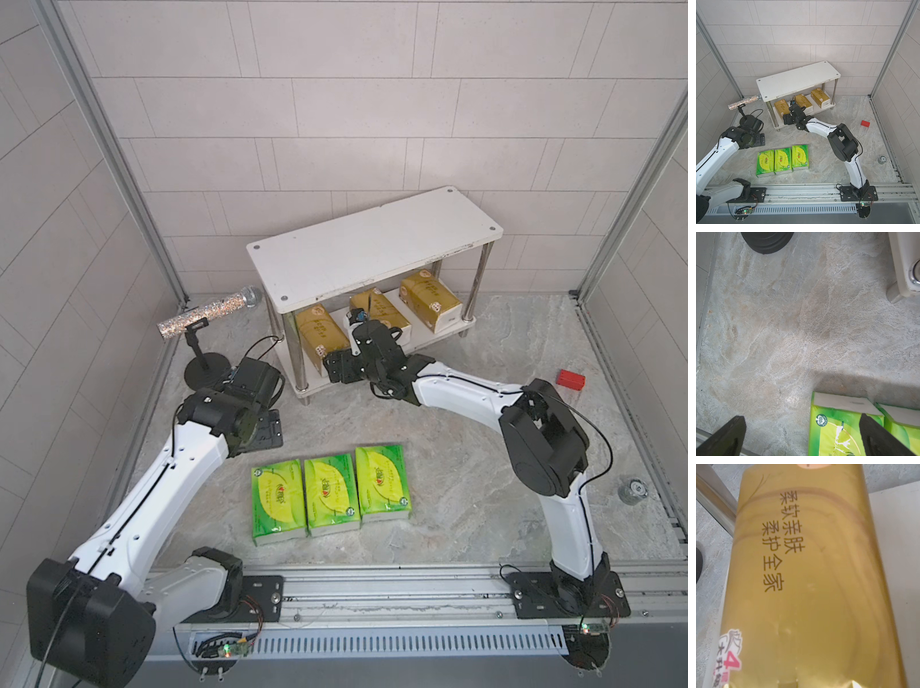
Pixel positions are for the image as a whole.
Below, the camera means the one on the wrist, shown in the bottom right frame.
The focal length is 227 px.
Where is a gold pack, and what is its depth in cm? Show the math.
Position in the image: (807, 594)
Edges: (724, 598), (883, 568)
Size in pixels = sqrt((883 - 724)**2 + (598 - 568)**2) = 162 px
Physical size ~ 7.7 cm
Distance = focal length * physical size / size in pixels = 227 * 7.7 / 162 = 10.8 cm
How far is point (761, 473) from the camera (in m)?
0.145
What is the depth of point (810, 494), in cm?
12.4
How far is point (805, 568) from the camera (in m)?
0.105
